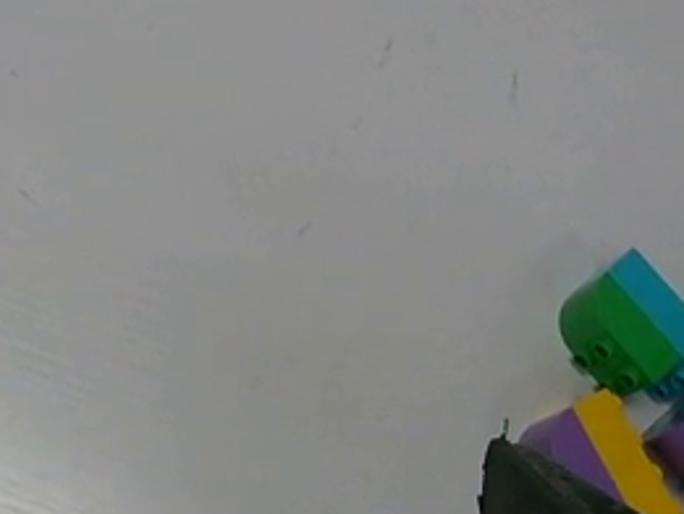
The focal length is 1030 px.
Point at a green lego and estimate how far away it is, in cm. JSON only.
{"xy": [614, 339], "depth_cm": 42.3}
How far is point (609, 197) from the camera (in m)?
0.477
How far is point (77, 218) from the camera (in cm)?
42.4
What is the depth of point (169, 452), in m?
0.404
